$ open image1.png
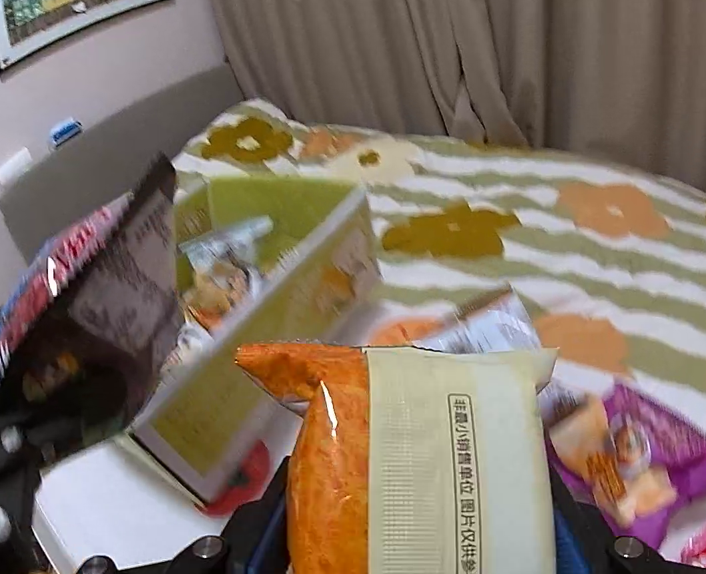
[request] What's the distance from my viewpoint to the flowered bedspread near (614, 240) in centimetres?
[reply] 72.9 cm
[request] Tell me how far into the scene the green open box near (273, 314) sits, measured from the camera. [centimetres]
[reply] 29.6 cm
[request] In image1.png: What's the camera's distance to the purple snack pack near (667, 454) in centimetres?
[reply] 16.7 cm
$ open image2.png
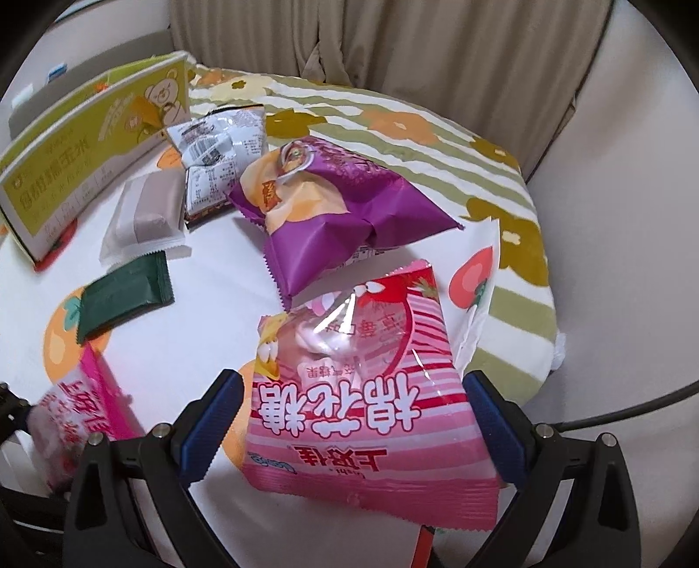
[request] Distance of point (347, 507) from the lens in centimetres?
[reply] 11.4 cm
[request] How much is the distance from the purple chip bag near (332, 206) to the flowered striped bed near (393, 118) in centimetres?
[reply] 86.5 cm
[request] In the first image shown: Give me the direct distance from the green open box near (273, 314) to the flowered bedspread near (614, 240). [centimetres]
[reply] 74.7 cm
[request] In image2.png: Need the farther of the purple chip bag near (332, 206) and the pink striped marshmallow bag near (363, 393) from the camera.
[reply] the purple chip bag
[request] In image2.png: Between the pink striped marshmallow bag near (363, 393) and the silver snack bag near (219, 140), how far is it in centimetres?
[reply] 22.7 cm
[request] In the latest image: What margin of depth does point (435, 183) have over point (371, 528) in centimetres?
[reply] 47.8 cm
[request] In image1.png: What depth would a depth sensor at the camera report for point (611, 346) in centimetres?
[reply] 53.1 cm
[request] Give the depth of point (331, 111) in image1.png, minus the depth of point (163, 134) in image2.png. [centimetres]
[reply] 130.9 cm
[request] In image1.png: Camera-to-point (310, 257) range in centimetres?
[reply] 31.6 cm
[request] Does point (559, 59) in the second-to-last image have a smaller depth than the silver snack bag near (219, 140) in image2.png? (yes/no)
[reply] no
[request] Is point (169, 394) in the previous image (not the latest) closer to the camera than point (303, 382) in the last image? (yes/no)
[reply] no
